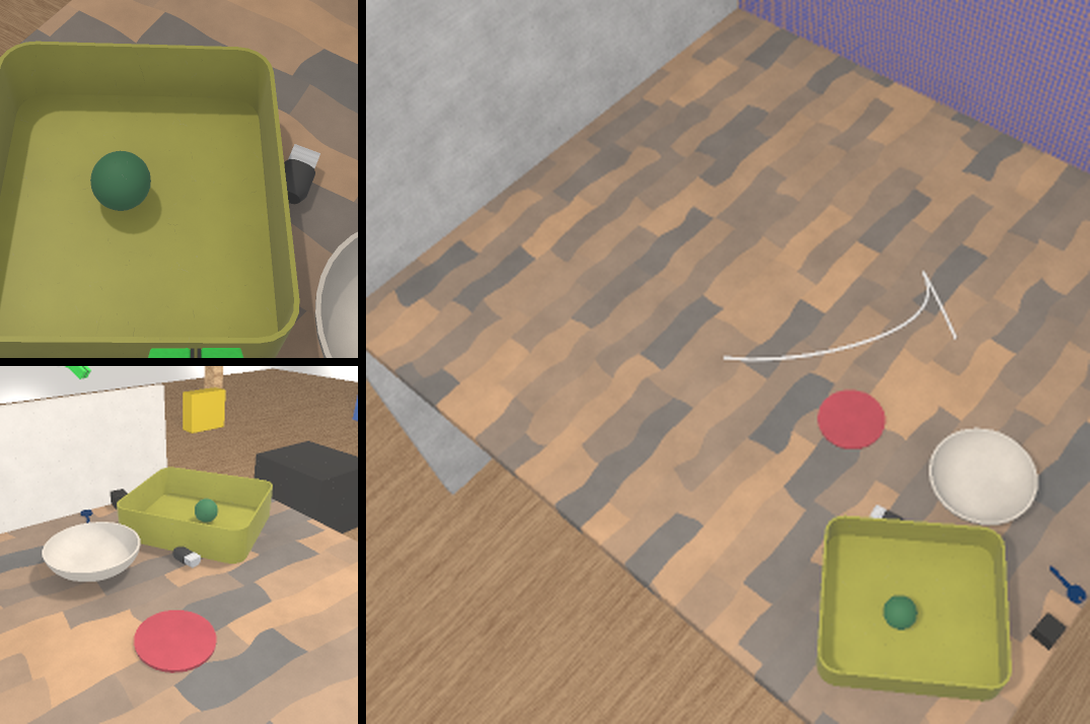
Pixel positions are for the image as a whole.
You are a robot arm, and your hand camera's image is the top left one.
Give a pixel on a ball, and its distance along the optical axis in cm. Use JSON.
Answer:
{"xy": [121, 180], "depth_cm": 37.7}

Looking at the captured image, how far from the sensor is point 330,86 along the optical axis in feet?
1.570

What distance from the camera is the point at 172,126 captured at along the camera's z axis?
1.471 feet

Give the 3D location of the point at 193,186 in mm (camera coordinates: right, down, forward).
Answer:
(10, 6, 420)

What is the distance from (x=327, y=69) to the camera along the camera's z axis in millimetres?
489

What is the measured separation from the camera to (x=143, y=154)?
1.422 feet

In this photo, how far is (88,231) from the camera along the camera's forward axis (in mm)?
398

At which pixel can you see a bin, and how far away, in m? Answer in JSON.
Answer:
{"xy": [142, 255], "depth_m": 0.390}

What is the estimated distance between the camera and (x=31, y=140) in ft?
1.436

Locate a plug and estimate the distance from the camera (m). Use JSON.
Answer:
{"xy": [300, 173], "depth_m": 0.410}

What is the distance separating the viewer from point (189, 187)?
0.419 m

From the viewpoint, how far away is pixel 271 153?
0.398m
